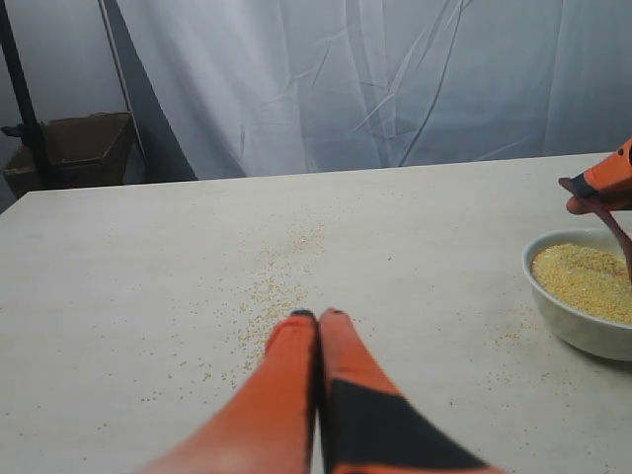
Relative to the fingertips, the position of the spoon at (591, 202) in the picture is higher.
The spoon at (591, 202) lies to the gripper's right.
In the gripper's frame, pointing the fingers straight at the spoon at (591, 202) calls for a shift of 8.5 inches right and 2.1 inches down.
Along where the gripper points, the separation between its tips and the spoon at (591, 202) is 10.4 inches.
